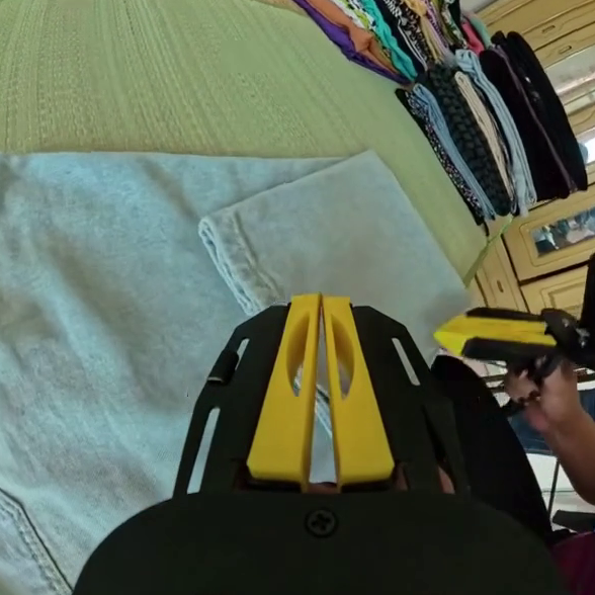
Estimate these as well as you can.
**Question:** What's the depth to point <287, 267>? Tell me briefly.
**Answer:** Close to 11.4 inches.

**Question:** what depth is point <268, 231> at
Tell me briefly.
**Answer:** Depth: 11.4 inches.

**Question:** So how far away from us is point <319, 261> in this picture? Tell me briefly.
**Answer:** Around 12.5 inches.

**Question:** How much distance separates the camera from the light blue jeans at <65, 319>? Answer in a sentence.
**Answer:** I'd say 6.4 inches.

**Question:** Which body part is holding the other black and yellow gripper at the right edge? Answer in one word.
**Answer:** Hand

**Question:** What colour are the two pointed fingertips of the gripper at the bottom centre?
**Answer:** The fingertips are yellow.

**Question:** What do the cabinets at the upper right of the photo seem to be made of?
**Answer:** They seem to be made of wood.

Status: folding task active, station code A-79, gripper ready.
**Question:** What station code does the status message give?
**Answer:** The station code is A-79.

